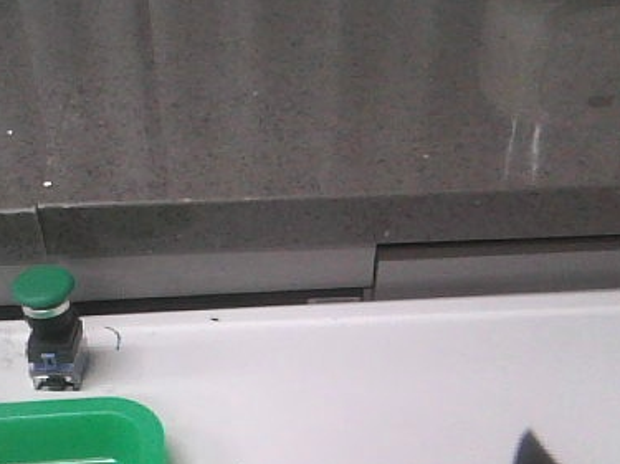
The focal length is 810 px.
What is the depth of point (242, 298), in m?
0.608
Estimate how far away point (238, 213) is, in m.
0.536
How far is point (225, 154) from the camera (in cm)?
58.1
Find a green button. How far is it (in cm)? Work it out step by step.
Location: (43, 286)
Endpoints: (12, 287), (73, 287)
Size in the image = 73 - 12 = 61 px
Physical size ≈ 3.7 cm
Distance from the camera = focal length · physical size / size in the image = 810 · 3.7 / 61 = 49.1 cm
